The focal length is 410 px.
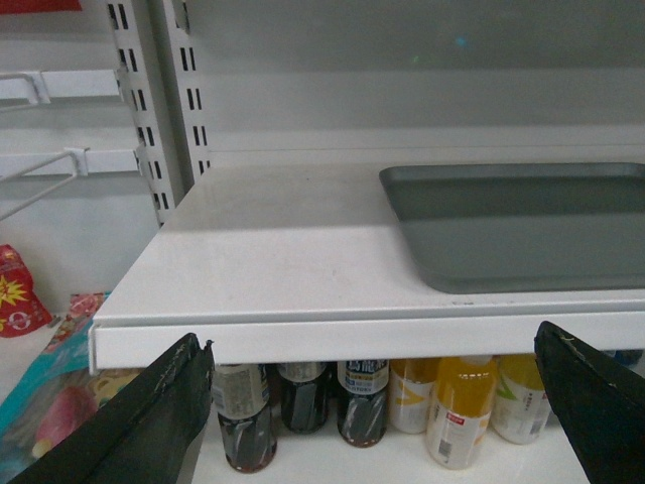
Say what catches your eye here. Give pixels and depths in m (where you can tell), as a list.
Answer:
- shelf lip (333, 338): 0.289 m
- tray (519, 227)

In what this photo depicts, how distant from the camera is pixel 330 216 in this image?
443mm

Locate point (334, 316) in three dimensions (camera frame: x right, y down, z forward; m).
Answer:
(0.003, 0.049, 0.296)

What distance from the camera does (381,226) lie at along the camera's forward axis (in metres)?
0.419

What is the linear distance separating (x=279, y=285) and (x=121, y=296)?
12.4 centimetres

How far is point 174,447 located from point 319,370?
430 millimetres

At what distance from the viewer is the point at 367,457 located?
51.7 centimetres

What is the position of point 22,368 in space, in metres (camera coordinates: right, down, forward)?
(-0.446, 0.174, 0.587)

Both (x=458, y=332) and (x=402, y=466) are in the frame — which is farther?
(x=402, y=466)

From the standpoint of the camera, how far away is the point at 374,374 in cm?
46.6

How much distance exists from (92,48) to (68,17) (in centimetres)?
3.9

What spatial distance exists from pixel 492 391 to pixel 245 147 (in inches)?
17.90

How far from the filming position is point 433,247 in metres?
0.365

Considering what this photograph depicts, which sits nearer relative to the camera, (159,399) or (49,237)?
(159,399)

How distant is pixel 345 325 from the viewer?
28.8cm

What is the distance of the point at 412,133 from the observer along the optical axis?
59.0 cm

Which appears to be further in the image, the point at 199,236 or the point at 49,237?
the point at 49,237

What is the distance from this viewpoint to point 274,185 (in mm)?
533
